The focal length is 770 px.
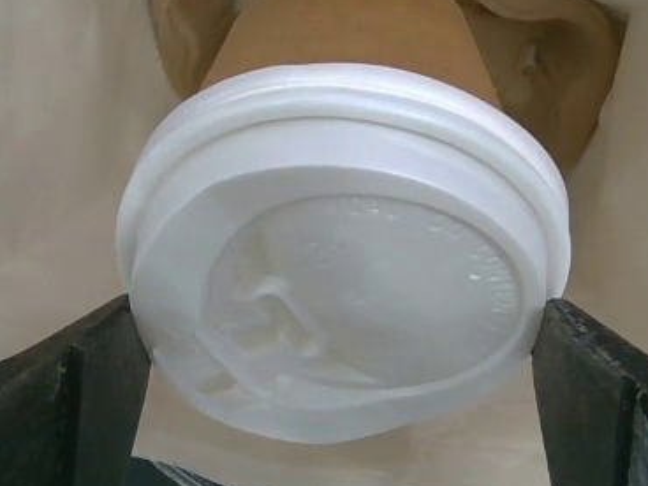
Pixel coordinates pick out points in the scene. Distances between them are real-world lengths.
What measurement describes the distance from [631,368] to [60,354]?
0.079 m

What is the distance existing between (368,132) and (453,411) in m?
0.064

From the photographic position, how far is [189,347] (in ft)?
0.466

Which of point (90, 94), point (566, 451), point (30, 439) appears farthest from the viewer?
point (90, 94)

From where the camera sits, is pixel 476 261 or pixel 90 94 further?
pixel 90 94

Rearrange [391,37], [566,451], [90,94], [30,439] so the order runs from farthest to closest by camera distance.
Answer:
1. [90,94]
2. [391,37]
3. [566,451]
4. [30,439]

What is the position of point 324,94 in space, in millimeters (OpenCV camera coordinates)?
(0, -23, 118)

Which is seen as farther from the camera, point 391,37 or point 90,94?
point 90,94

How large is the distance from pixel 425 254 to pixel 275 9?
2.71 inches

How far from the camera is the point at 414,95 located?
119mm

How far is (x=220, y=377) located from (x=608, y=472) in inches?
2.90

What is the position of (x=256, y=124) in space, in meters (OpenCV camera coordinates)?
(-0.010, -0.019, 0.122)

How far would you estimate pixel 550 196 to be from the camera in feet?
0.420

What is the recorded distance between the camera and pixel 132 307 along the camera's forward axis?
0.462ft

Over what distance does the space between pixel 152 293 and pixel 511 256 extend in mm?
62

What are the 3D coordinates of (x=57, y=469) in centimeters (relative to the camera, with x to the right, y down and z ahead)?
(-3.6, 3.0, 10.6)

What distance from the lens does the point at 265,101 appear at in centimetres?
12.0

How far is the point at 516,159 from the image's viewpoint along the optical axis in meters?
0.124

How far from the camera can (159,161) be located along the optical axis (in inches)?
5.00

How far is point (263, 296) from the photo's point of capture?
13.6cm

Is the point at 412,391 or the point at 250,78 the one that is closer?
the point at 250,78

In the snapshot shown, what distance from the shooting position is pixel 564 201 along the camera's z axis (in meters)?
0.132
